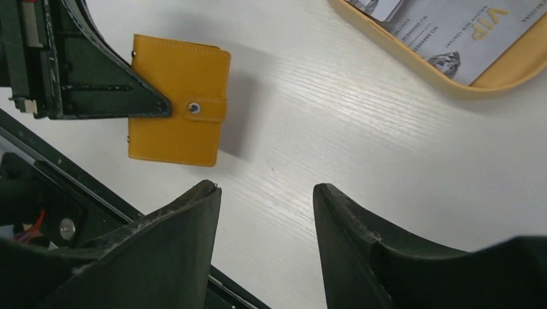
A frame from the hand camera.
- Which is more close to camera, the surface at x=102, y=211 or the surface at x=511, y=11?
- The surface at x=511, y=11, I think.
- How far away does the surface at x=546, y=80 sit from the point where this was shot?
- Depth: 0.223 m.
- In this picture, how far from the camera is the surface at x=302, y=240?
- I'd estimate 0.292 m.
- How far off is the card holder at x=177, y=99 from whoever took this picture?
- I'd say 0.261 m.
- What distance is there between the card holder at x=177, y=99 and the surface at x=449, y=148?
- Roughly 0.225 m.
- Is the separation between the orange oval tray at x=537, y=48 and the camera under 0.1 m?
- no
